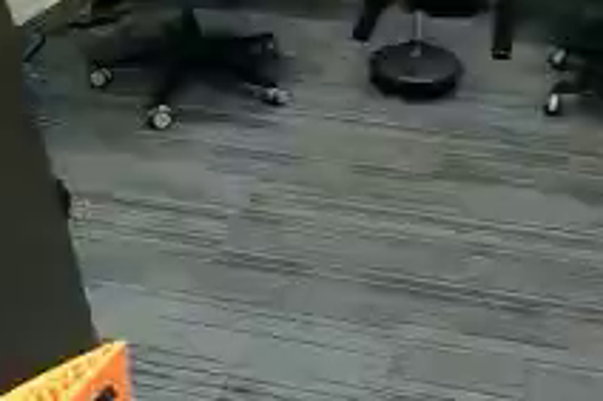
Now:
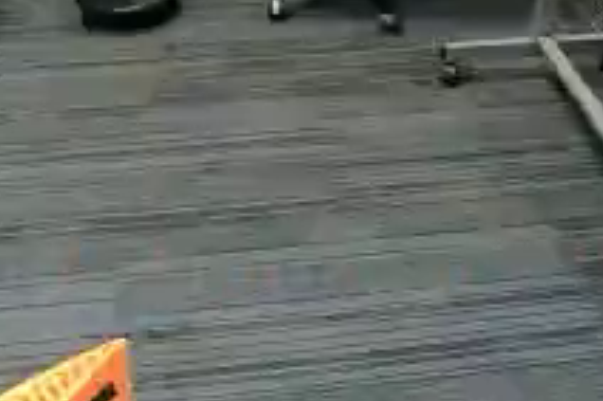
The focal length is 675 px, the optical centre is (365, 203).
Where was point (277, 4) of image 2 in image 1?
[555, 100]
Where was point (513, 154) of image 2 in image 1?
out of view
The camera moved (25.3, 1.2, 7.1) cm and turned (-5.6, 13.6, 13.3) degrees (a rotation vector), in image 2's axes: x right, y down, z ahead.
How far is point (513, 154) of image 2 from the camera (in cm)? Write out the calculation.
Same point in image 1: out of view, so can't triangulate
Depth ≈ 163.1 cm
